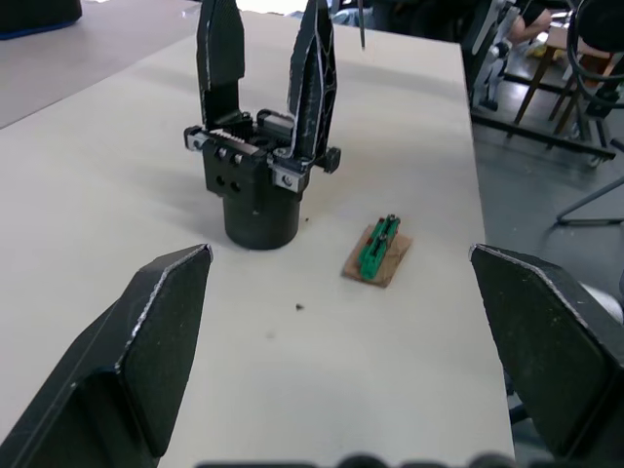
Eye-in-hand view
Q1. How far from the camera would you say pixel (278, 344) is? (in millimetres)
A1. 188 millimeters

Q2. Give me the range from the camera to pixel (581, 383). (in millimetres)
A2. 63 millimeters

Q3. Let me know the depth of pixel (206, 128). (in millimetres)
A3. 217 millimeters

Q4. camera to pixel (459, 216) distance pls
(in millimetres)
A4. 282 millimeters

Q5. Guess how far pixel (329, 87) is from the lens. (in millimetres)
A5. 182 millimeters

Q6. Please verify whether the lens is less than 920 millimeters from pixel (433, 125).
A6. yes

Q7. How far off is pixel (107, 80) from whoever took this picture? (in millimetres)
A7. 409 millimeters

